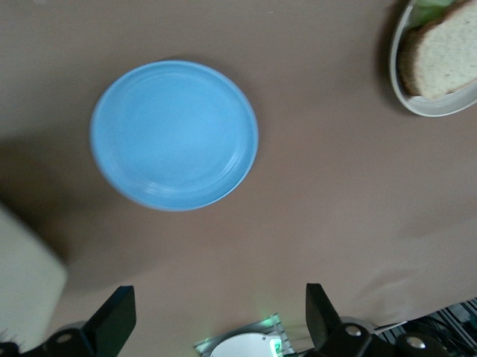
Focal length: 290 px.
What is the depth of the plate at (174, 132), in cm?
35.1
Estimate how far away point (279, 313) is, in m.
0.626
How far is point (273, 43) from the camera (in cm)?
34.3
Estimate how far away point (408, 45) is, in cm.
35.8
